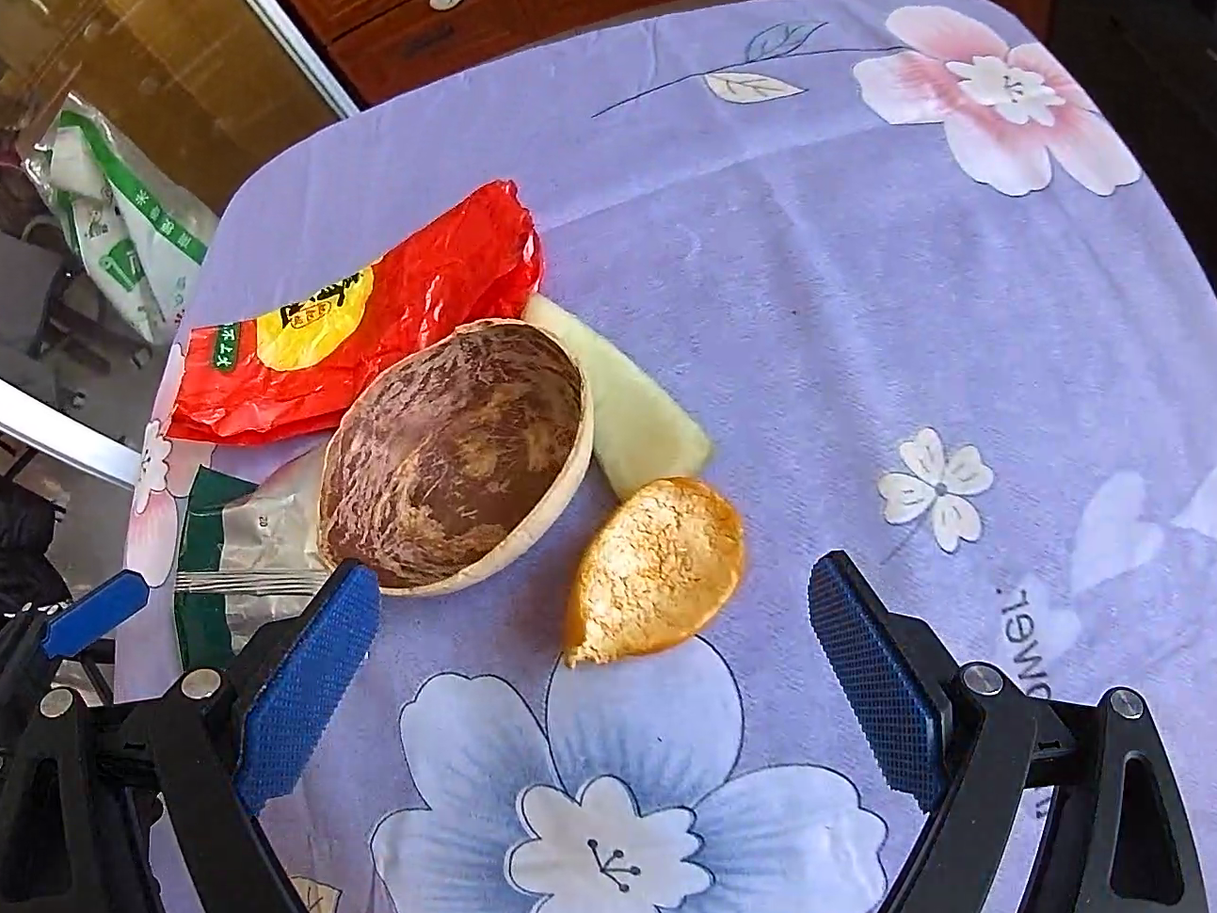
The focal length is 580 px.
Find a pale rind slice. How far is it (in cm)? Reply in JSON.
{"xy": [636, 408], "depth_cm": 19.1}
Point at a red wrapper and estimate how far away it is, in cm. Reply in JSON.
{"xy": [359, 327], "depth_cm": 25.1}
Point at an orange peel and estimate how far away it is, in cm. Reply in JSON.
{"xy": [659, 568], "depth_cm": 16.0}
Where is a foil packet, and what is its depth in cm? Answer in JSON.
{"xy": [246, 543], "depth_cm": 20.2}
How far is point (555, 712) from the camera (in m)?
0.165
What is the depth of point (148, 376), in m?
1.171
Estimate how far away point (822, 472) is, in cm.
17.2
